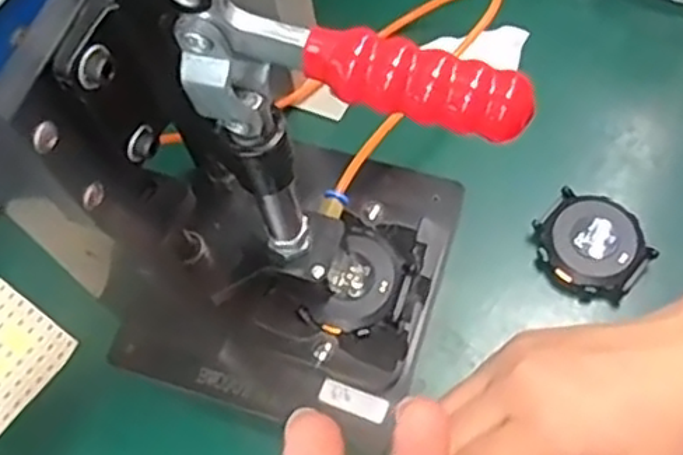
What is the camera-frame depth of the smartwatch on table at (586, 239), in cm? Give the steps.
Edge pixels: (534, 221), (624, 296)
Real span parallel to the image plane ≈ 5.8 cm
Span in pixels = √((624 - 534)² + (296 - 221)²) = 117 px
Focal length ≈ 810 px
Distance = focal length × real span / span in pixels = 810 × 5.8 / 117 = 40.2 cm
